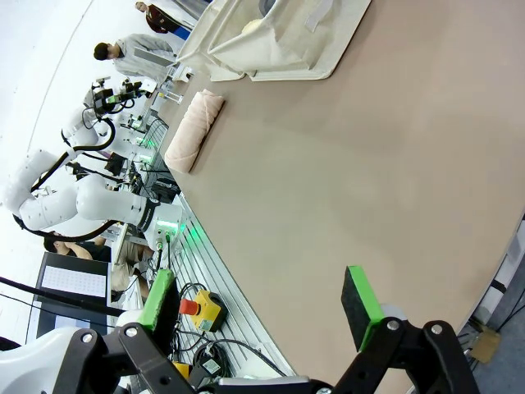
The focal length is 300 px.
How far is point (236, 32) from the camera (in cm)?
56.0
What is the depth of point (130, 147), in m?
1.954
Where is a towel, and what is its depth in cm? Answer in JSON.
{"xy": [181, 153], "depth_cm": 71.0}
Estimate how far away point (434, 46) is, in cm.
26.0
